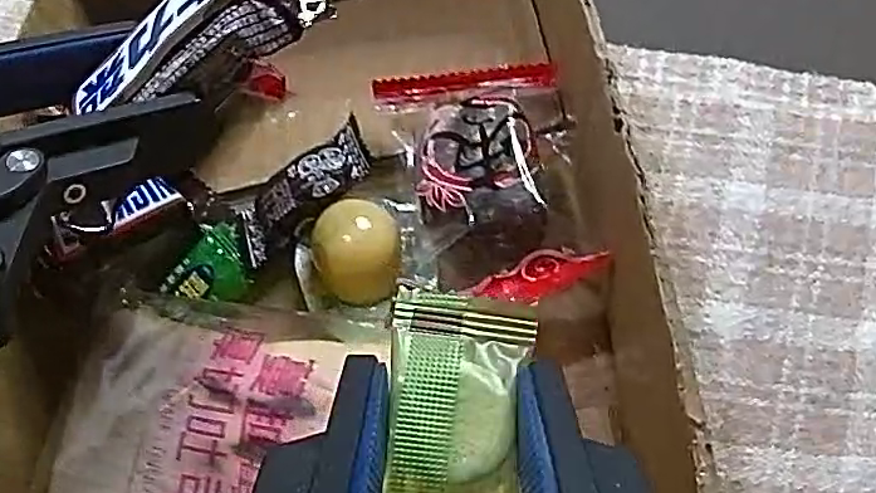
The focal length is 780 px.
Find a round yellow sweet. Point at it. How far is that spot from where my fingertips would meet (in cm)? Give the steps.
Where the fingertips would meet: pixel (448, 398), depth ≈ 12.9 cm
Round yellow sweet: pixel (357, 245), depth ≈ 20.5 cm
Forward = object depth − fingertip depth = 20.5 − 12.9 = 7.6 cm
Right of the fingertips ≈ -2.4 cm
Down from the fingertips ≈ -2.0 cm
Straight-line distance = √(forward² + right² + down²) = √(7.6² + (-2.4)² + (-2.0)²) = 8.2 cm
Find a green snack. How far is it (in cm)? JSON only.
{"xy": [454, 347], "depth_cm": 12.8}
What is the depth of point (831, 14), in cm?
65.2
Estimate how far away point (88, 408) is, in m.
0.177
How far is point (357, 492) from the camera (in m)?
0.088
